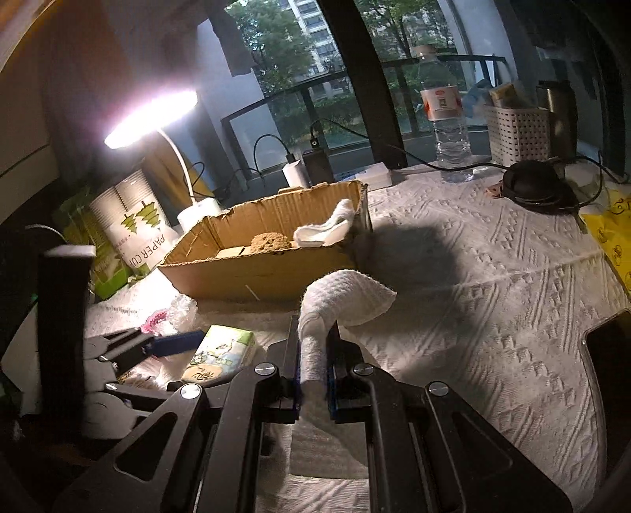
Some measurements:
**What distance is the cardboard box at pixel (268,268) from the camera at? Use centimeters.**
Maybe 20.7 centimeters.

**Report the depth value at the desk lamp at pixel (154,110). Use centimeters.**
24.5 centimeters, roughly.

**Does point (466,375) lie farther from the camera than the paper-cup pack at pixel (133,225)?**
No

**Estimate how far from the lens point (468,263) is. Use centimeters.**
Approximately 19.3 centimeters.

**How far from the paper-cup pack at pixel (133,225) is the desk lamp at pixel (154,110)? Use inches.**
My estimate is 10.2 inches.

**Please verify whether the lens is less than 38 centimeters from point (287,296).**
Yes

